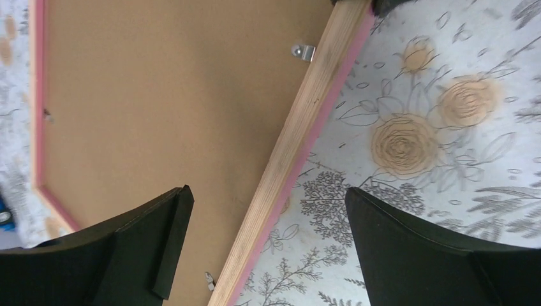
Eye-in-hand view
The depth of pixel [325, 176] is 8.1 inches.
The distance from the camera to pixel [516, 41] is 5.6 inches.
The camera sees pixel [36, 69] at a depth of 13.1 inches.
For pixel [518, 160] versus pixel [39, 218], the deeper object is pixel [39, 218].
